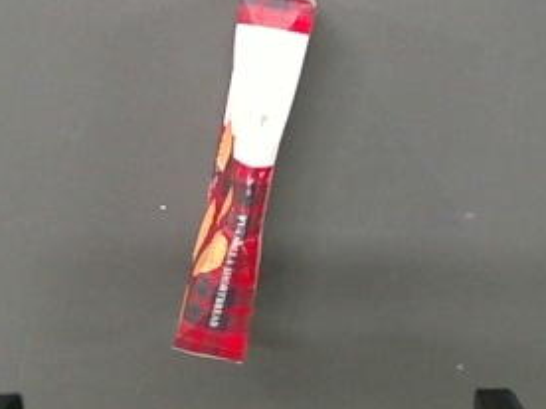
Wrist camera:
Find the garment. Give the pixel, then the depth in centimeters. no garment in this image
Looking at this photo, what's the depth of the surface at (175,358)? Roughly is fine. 57 centimeters
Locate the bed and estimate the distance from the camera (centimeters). not in this picture
Camera-to-surface at (26,305) range? Roughly is fine. 56 centimeters
From the camera, how far is the box? Roughly is fine. 41 centimeters
